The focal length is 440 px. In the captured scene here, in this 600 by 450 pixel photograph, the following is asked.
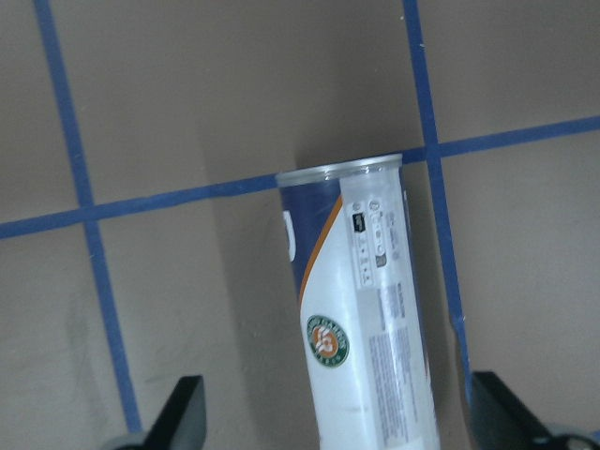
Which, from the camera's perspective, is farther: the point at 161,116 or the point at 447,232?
the point at 447,232

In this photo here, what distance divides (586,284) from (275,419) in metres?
0.250

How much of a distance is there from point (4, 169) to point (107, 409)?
17.4cm

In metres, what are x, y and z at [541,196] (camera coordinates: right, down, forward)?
(0.173, -0.022, 0.314)

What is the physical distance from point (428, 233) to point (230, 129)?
0.156 m

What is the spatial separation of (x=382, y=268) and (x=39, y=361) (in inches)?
9.33

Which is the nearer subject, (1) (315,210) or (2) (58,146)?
(1) (315,210)

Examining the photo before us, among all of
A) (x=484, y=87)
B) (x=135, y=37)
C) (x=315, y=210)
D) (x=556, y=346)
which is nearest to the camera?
(x=315, y=210)

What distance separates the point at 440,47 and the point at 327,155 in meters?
0.107

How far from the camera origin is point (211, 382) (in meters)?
0.304

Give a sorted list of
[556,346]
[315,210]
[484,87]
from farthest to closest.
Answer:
[556,346]
[484,87]
[315,210]

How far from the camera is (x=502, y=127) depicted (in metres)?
0.307

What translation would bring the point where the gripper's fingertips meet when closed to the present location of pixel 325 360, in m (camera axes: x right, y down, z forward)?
(0.002, 0.018, 0.087)

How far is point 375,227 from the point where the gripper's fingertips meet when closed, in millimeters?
98

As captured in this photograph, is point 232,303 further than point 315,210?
Yes

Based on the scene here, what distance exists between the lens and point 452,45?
0.981 ft

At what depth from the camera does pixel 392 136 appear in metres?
0.301

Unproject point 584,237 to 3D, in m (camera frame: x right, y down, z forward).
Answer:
(0.209, 0.008, 0.319)

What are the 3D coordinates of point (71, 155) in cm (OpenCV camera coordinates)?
(-15.0, -4.7, 28.3)

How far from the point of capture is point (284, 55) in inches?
11.42

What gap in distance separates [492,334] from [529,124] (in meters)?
0.154

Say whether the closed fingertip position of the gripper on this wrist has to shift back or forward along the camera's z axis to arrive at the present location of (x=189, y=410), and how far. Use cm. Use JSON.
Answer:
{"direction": "back", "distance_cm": 3.3}

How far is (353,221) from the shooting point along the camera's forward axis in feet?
0.765

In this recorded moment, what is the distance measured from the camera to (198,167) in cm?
29.1

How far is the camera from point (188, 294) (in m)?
0.298

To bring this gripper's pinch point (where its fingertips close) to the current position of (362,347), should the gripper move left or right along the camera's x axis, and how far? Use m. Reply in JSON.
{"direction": "right", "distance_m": 0.022}

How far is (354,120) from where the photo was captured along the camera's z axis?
298mm
